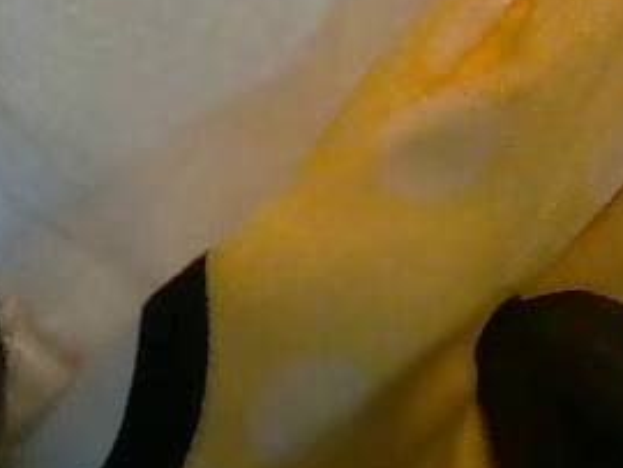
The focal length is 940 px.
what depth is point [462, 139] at 91 millimetres
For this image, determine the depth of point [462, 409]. 99 millimetres
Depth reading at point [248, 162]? 91 millimetres
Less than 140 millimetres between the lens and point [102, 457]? Yes
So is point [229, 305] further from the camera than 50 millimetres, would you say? Yes
